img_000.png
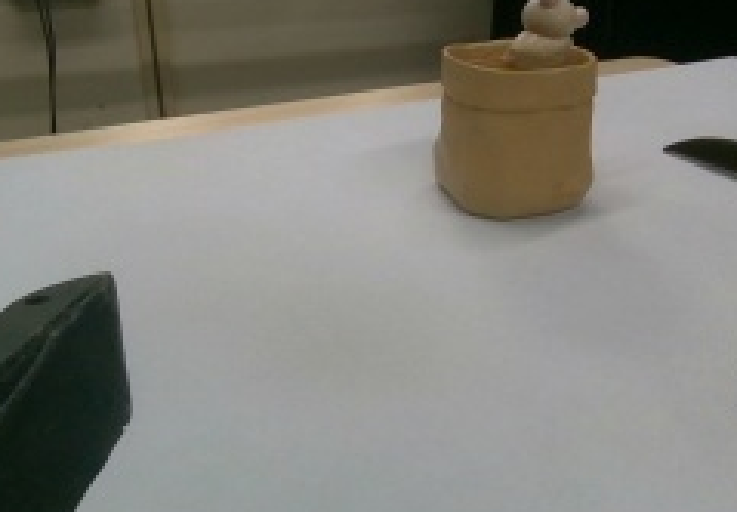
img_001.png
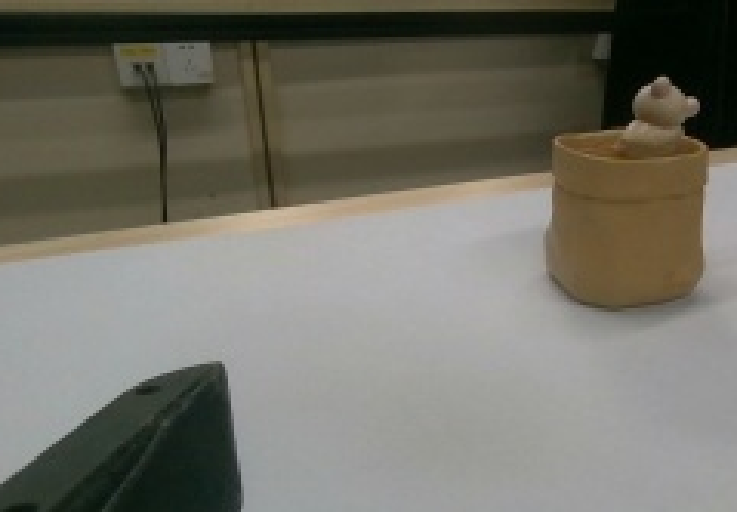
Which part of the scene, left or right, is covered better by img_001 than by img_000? left
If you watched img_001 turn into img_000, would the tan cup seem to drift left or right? left
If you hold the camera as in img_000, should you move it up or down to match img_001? up
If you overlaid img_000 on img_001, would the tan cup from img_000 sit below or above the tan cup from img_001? above
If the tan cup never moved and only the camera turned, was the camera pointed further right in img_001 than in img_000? no
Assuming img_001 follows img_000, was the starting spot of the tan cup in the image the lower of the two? no
